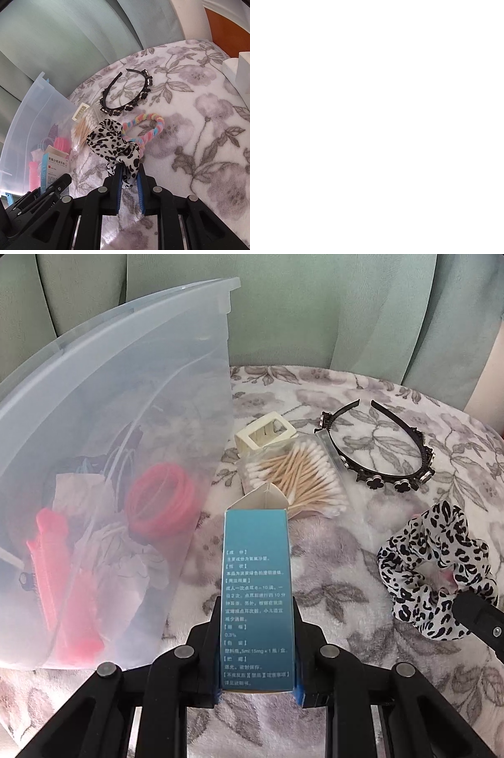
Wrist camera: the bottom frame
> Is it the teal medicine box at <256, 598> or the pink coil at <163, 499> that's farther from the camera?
pink coil
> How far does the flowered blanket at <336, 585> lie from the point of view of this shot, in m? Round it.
0.17
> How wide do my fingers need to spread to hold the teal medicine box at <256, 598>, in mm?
25
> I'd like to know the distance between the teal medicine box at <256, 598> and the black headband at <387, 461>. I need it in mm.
211
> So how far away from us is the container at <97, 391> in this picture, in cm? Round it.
6
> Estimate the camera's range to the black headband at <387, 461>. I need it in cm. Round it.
22
